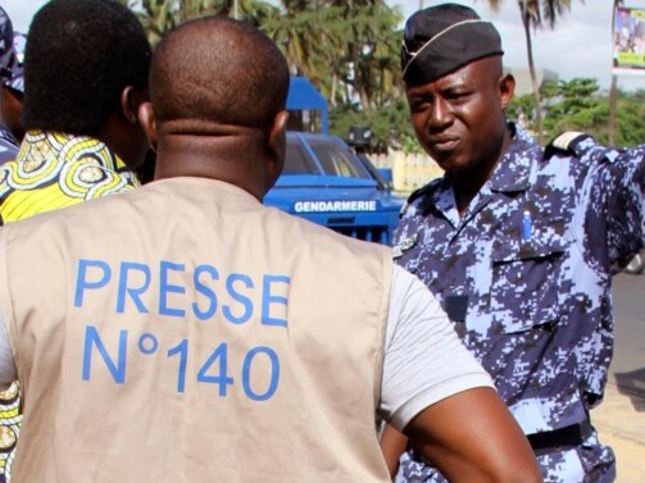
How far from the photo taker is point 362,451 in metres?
1.35

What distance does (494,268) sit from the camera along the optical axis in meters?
2.44

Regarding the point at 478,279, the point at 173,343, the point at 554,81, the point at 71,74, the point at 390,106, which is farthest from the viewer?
the point at 554,81

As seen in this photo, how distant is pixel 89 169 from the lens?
200 centimetres

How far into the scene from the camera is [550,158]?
97.3 inches

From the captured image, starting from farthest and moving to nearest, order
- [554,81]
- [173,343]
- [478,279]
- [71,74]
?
[554,81] → [478,279] → [71,74] → [173,343]

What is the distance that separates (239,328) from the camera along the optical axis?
1308 millimetres

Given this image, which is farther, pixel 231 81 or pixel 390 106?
pixel 390 106

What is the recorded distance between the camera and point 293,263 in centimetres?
135

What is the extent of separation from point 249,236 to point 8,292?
1.01 ft

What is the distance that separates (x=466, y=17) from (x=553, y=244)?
597mm

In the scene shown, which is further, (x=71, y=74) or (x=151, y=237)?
(x=71, y=74)

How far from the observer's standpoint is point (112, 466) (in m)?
1.31

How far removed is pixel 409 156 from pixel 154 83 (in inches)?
1211

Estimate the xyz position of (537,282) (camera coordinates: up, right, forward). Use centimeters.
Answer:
(-9, 49, 238)

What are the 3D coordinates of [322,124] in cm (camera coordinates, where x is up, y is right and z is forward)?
(161, 0, 1454)

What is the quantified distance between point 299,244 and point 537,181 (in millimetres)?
1207

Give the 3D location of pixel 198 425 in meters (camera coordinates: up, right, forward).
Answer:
(-0.23, -0.15, 1.30)

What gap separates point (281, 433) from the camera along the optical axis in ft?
4.29

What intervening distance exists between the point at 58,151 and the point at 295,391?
903 mm

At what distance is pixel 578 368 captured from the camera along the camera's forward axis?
2.38 m

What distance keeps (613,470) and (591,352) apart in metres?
0.31

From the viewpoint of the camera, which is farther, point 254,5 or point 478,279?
point 254,5
